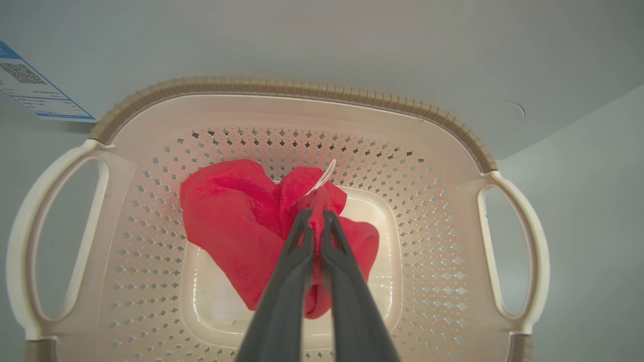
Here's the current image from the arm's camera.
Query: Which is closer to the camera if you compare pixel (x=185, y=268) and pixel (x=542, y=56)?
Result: pixel (x=542, y=56)
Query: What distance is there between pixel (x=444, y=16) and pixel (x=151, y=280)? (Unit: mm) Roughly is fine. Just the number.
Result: 288
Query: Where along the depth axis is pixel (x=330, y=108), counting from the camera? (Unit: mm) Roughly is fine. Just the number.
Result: 185
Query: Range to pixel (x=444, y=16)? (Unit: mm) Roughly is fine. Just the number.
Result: 138
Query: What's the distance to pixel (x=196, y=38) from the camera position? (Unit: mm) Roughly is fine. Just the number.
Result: 153
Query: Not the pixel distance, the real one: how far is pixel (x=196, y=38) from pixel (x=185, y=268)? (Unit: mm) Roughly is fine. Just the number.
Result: 208
